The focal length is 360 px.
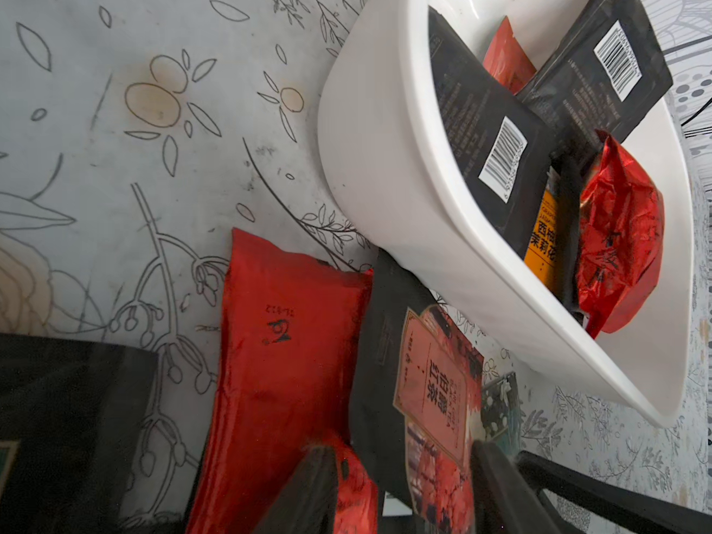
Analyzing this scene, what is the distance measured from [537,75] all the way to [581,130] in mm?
40

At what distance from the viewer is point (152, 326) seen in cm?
10.4

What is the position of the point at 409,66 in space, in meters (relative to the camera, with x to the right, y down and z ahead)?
(0.011, -0.039, 0.073)

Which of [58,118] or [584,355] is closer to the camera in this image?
[58,118]

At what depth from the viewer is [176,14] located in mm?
109

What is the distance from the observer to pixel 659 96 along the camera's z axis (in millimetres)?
180

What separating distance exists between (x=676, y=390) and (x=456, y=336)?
0.438 feet

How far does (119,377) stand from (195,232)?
3.9 cm

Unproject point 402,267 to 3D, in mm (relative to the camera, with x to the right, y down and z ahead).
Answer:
(19, 0, 144)

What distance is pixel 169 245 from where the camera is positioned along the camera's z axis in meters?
0.107

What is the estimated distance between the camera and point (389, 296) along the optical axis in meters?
0.133

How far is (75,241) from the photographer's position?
96 mm

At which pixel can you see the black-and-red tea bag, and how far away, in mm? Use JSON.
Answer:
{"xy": [427, 387], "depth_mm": 133}

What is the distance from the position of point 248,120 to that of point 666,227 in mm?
265

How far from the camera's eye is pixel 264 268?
0.107m

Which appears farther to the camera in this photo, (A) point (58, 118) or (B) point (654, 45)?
(B) point (654, 45)

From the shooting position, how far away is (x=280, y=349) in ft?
0.334
